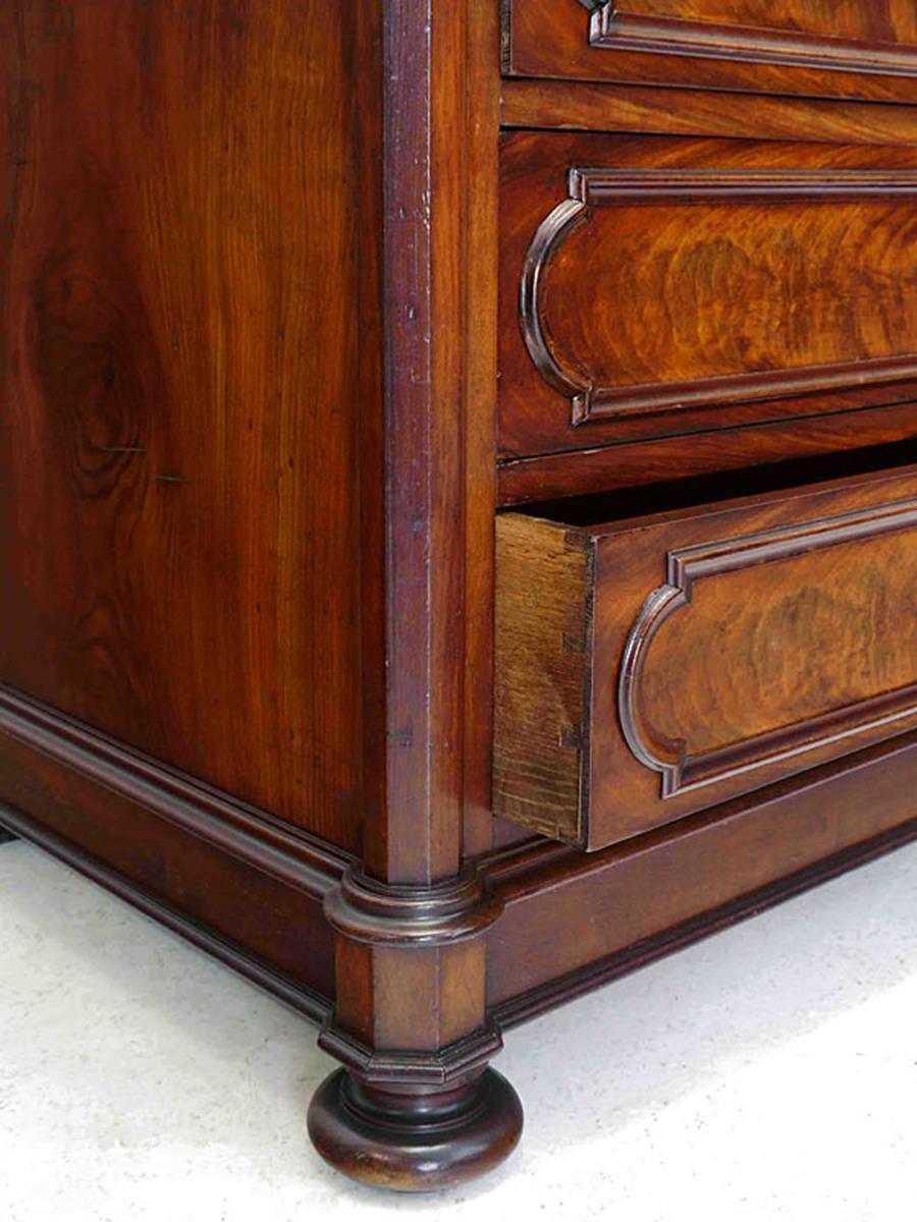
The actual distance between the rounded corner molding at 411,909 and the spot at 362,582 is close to 0.19 m.
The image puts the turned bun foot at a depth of 1.40 m.
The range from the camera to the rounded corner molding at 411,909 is 1.38 m.
